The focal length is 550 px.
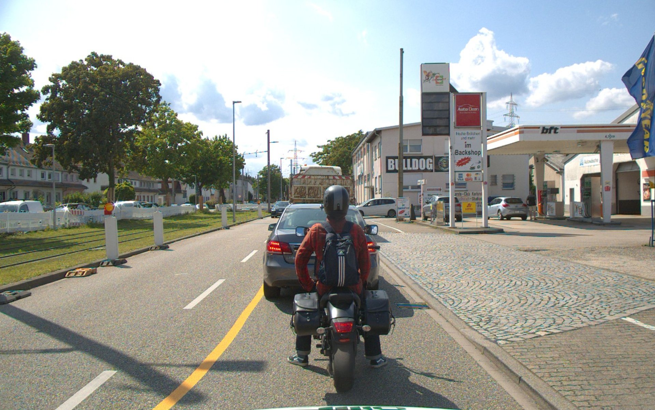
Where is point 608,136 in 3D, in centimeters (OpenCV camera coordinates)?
(1439, -323, 2872)

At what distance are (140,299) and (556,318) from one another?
6234 mm

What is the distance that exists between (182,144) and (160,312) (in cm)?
5358

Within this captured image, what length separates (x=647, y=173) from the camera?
37411 mm

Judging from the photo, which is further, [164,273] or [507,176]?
[507,176]

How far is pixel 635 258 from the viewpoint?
13.0 metres

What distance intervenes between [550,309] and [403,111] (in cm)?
2991

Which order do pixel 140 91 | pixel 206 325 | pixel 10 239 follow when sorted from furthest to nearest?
pixel 140 91 > pixel 10 239 > pixel 206 325

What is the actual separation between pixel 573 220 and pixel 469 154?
9.83 meters

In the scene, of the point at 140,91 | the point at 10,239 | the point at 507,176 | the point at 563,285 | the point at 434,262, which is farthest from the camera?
the point at 507,176

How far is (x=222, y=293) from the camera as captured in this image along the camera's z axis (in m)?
9.29

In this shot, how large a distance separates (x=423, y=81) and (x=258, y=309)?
1949 cm

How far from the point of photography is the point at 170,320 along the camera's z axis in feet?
23.6

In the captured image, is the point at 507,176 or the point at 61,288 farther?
the point at 507,176

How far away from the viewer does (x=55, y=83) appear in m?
39.7

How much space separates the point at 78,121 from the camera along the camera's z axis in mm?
38456

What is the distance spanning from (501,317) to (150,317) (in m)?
4.62

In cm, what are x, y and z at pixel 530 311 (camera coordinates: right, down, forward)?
(267, 141, 744)

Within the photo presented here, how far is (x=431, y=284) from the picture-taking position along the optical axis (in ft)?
32.7

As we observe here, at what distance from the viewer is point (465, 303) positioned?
26.8 feet

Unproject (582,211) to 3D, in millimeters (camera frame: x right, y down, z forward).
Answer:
(14129, 518, 31214)

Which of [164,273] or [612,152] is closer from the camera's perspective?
[164,273]

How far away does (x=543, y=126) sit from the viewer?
28.6 metres
